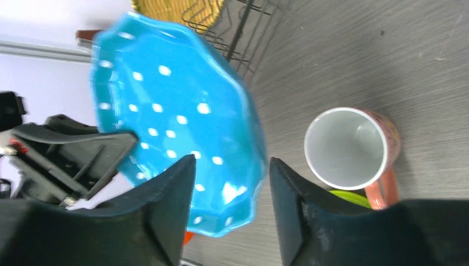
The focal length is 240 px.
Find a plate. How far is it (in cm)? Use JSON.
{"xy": [171, 111], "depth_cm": 20.8}
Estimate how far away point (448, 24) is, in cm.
24.4
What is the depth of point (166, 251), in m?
0.09
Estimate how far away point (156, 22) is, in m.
0.16
